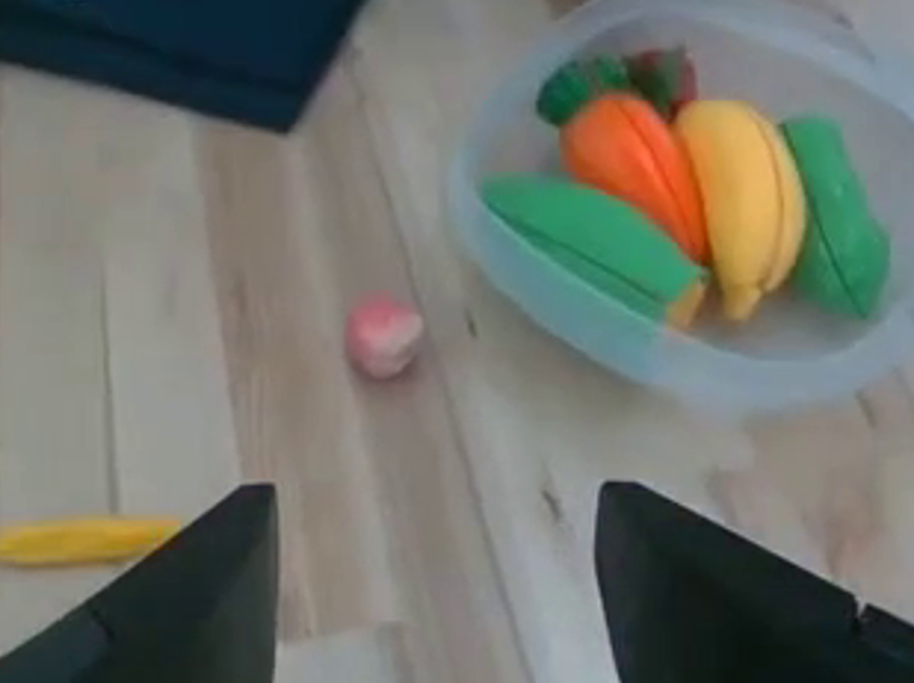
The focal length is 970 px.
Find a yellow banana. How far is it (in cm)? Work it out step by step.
Pixel: (749, 190)
Endpoints: (707, 213), (798, 188)
Apparent span = sqrt((798 - 707)^2 + (213 - 188)^2) = 94 px
Physical span ≈ 3.3 cm
Depth = focal length * physical span / apparent span = 970 * 3.3 / 94 = 34.1 cm
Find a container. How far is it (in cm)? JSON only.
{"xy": [782, 57], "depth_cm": 38.5}
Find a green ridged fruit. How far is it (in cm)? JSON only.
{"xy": [841, 270], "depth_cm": 33.8}
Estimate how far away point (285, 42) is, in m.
0.440
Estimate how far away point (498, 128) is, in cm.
36.8
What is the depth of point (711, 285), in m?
0.364
